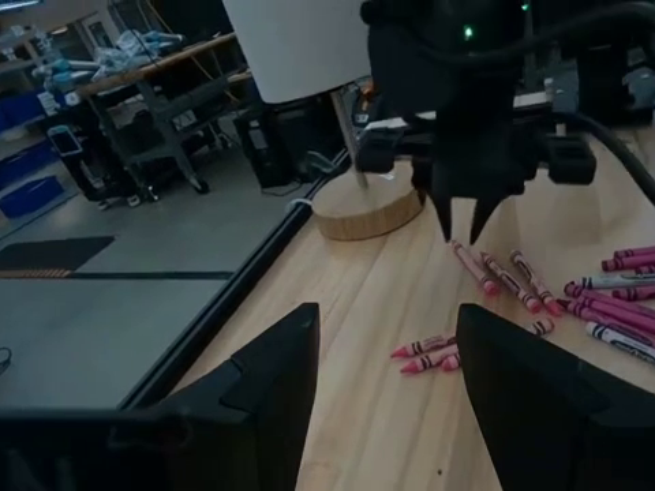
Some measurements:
Let me know the depth of the spot at pixel <592, 296>. Give it in metres. Round it. Leave out the unit. Answer: 0.3
Quick one: the spot at pixel <21, 158> or the spot at pixel <583, 70>, which is farther out from the camera? Answer: spot at pixel <21, 158>
how far away is the spot at pixel <206, 197> from the spot at pixel <21, 158>
Give it in metres. Round it. Leave out the unit. Answer: 2.9
how far the spot at pixel <592, 296> from the spot at pixel <96, 137>
Give it in metres. Round it. Leave out the unit. Answer: 4.2
What's the as-the-crow-flies distance from the spot at pixel <583, 70> to the spot at pixel <194, 225>? Give it in metres. Round it. Leave out the unit. Answer: 2.9
